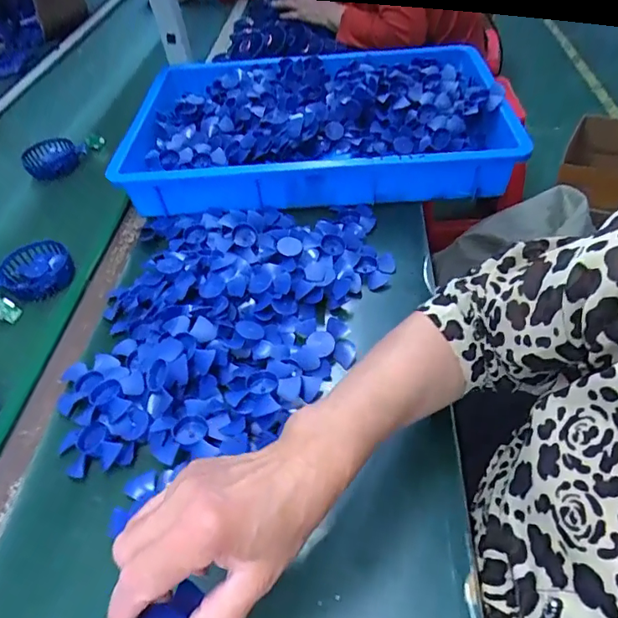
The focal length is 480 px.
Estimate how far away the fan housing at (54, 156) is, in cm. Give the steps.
Opposite edges: (24, 168), (84, 146)
Actual size ≈ 11.2 cm
Apparent size = sqrt((84 - 24)^2 + (168 - 146)^2) = 64 px
Distance = focal length * actual size / apparent size = 480 * 11.2 / 64 = 84.0 cm
